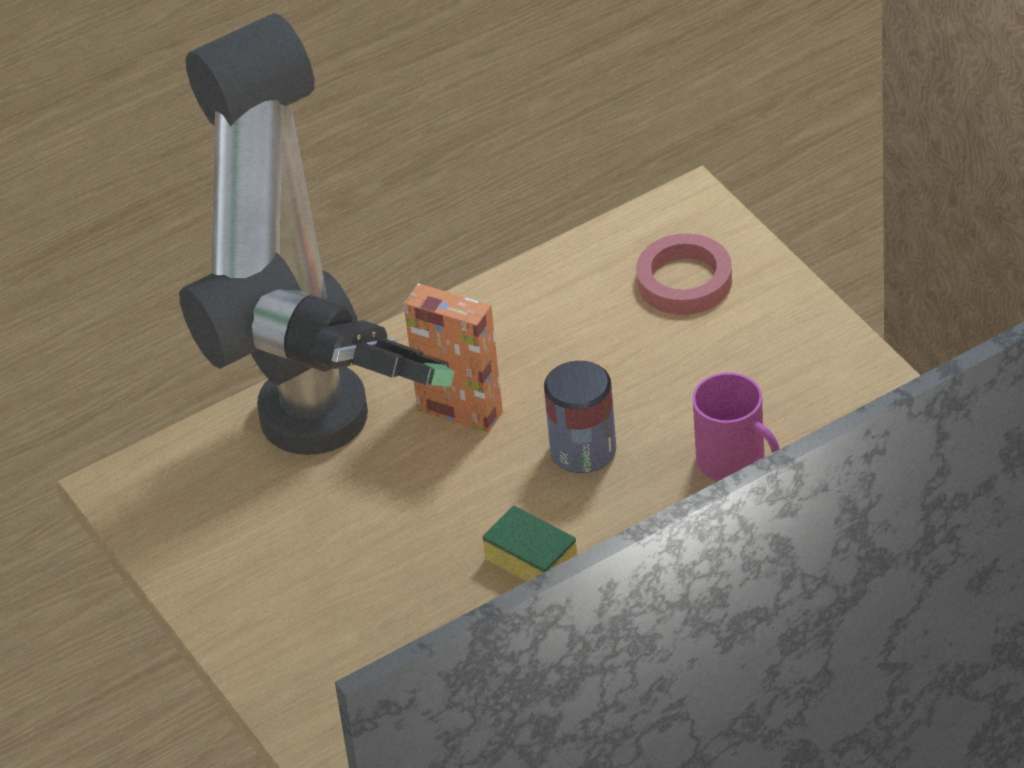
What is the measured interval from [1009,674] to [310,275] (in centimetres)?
88.2

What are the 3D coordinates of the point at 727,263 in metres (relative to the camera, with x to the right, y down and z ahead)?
(0.248, -0.139, 4.455)

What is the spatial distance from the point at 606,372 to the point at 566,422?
7.1 cm

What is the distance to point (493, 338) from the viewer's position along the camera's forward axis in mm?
4260

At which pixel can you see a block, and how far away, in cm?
(440, 375), 392.6 cm

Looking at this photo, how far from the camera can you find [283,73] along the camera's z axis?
399.1 centimetres

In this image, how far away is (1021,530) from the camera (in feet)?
13.414

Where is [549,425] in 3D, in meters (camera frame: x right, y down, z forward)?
(0.041, 0.046, 4.246)

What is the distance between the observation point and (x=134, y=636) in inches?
212.62

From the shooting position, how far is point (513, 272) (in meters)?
4.505

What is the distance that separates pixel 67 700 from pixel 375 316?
0.830m

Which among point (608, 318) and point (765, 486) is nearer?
point (765, 486)

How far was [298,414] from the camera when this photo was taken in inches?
169.73

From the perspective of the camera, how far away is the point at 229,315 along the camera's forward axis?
396.8cm

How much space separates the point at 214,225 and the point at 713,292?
0.684m

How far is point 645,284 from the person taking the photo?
4440 mm

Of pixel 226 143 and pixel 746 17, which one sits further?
pixel 746 17
